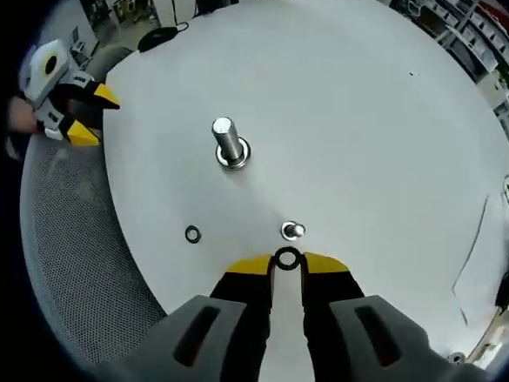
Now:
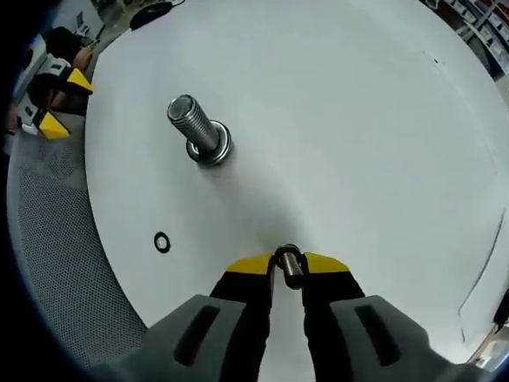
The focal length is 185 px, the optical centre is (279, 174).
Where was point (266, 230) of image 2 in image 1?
[279, 217]
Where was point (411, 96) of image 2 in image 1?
[387, 108]
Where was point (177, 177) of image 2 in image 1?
[204, 180]
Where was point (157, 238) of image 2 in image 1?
[189, 231]
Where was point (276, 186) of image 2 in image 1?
[285, 184]
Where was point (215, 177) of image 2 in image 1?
[237, 179]
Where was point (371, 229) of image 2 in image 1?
[359, 213]
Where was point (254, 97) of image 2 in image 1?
[263, 118]
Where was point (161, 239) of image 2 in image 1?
[192, 232]
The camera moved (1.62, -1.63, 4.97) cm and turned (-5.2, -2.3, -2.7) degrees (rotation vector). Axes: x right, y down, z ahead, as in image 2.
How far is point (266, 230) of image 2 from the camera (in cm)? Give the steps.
Same point in image 1: (279, 217)
Lens distortion: small
With the camera's turn undone = (279, 217) rotated by (5.2, 2.3, 2.7) degrees = (285, 200)
Shift in y = 200 - 230 = -30 px
Pixels from centre = 200 - 174 = 26 px
Depth = (focal length * move down - pixels from centre * move ahead) / shift = (185 * (-1.63) - 26 * 4.97) / (-30) = (-301.55 - 129.22) / (-30) = -430.77 / (-30) = 14.4 cm
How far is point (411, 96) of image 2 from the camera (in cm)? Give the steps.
Same point in image 1: (387, 108)
Lens distortion: too large to triangulate
Depth ≈ 17.4 cm
